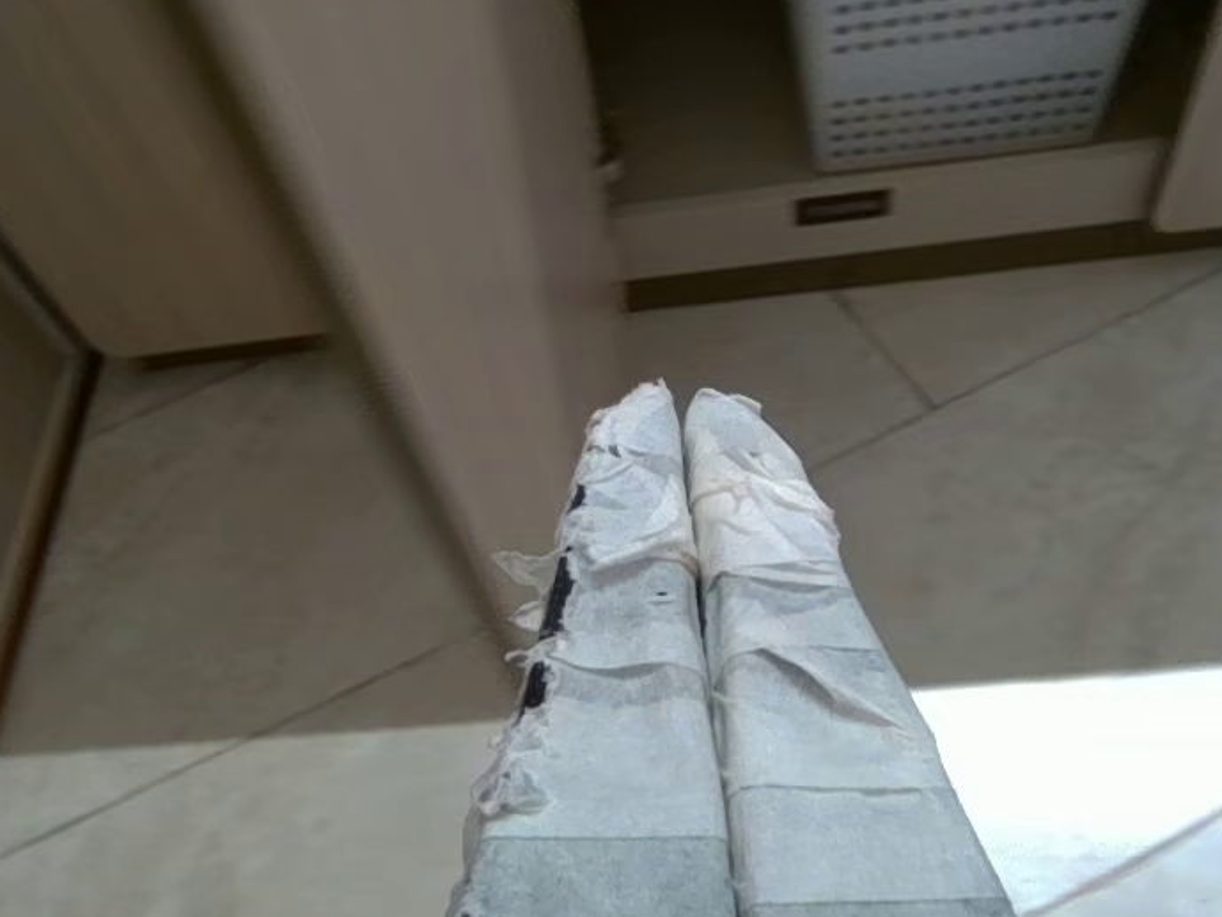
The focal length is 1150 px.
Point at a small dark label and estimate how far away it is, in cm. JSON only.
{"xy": [853, 206], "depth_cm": 86.8}
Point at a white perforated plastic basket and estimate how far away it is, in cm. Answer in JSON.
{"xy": [963, 64], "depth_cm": 83.0}
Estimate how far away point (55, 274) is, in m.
0.888
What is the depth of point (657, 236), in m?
0.895
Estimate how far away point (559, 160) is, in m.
0.666
